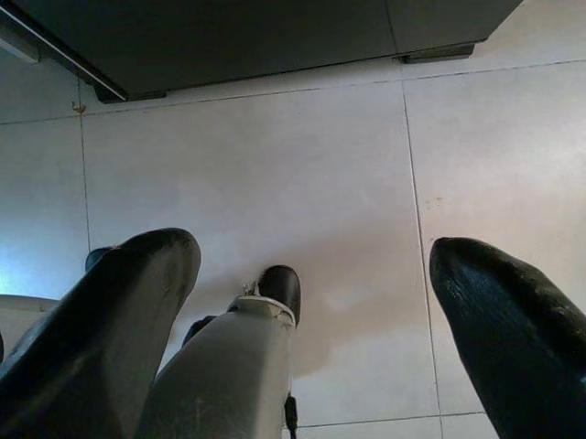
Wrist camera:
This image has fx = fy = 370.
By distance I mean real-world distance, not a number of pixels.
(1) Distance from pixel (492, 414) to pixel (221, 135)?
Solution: 60.2 centimetres
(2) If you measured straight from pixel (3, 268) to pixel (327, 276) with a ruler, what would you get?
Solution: 56.8 centimetres
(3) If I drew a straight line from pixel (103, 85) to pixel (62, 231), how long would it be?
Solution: 26.2 centimetres
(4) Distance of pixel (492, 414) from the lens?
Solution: 7.6 centimetres
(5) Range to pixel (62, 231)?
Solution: 64.0 centimetres
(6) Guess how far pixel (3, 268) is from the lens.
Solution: 65.2 centimetres
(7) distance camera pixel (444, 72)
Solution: 60.5 centimetres
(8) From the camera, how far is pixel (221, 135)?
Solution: 62.8 centimetres
